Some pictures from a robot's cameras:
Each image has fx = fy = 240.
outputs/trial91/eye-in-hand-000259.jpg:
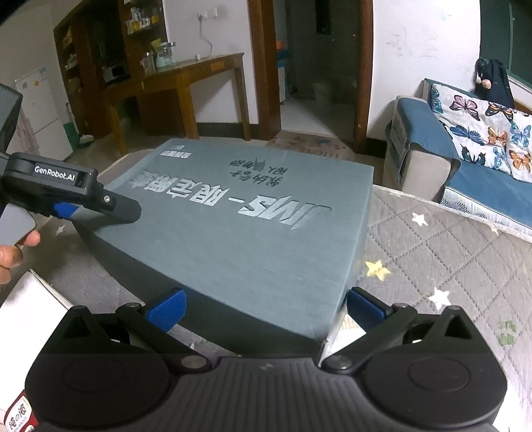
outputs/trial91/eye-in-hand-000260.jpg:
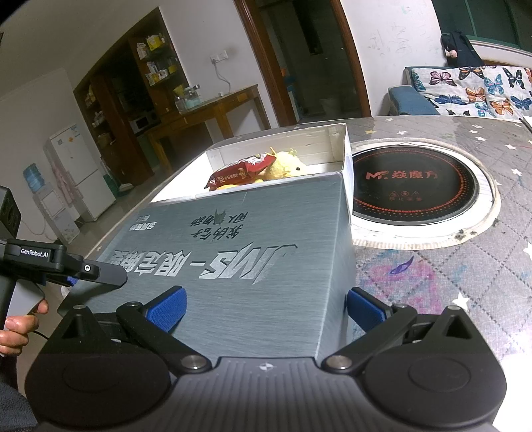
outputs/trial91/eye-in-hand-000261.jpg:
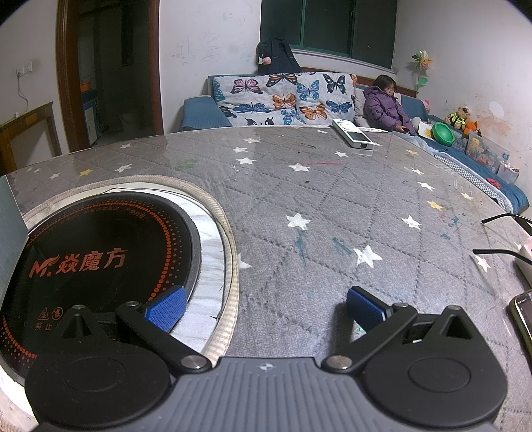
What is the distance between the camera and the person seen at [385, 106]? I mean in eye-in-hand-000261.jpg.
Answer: about 1.59 meters
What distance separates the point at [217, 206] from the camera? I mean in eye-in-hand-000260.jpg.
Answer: about 0.20 meters
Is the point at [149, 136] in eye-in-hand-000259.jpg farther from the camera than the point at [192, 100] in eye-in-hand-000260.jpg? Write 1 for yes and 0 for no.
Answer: 1
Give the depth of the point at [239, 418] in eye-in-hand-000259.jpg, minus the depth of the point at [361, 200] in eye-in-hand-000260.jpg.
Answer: -0.26 meters
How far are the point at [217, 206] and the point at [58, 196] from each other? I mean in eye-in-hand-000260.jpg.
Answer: about 3.79 meters
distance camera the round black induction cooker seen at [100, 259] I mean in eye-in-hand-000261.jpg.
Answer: about 0.17 meters
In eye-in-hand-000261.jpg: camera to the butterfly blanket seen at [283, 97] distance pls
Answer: about 1.54 meters
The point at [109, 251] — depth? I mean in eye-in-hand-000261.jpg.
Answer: about 0.17 meters
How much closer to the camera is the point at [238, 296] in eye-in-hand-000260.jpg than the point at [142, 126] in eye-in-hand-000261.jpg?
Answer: 2.57 meters
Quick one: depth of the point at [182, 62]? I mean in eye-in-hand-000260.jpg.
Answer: about 1.98 meters
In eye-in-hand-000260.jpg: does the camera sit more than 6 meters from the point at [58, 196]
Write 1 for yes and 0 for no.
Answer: 0
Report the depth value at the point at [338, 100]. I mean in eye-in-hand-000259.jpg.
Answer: about 2.73 meters
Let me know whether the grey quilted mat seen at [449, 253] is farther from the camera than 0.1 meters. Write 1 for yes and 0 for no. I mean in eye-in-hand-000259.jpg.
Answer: 1
